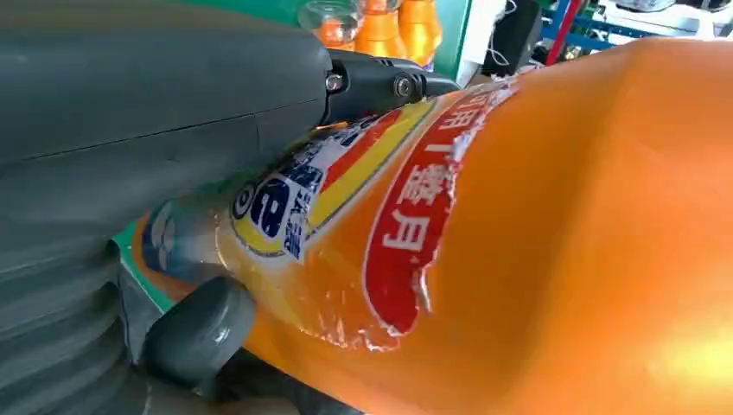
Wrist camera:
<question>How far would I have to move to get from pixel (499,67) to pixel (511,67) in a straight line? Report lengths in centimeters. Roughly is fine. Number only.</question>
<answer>4</answer>
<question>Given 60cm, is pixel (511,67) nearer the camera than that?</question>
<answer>No</answer>
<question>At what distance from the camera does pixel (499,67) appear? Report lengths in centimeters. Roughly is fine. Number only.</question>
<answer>100</answer>
